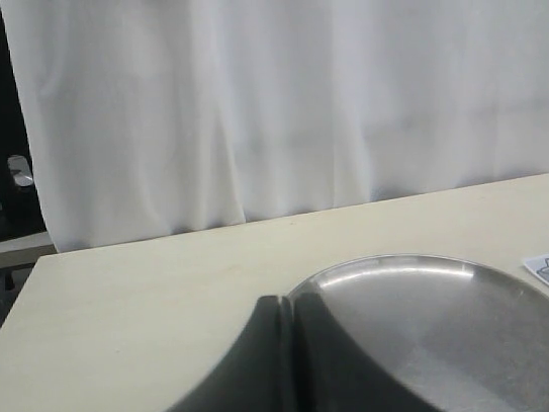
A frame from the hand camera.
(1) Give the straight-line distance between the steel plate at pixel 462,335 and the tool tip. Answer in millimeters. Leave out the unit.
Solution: 347
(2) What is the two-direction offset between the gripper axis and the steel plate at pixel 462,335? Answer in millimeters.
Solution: right: 147; down: 170
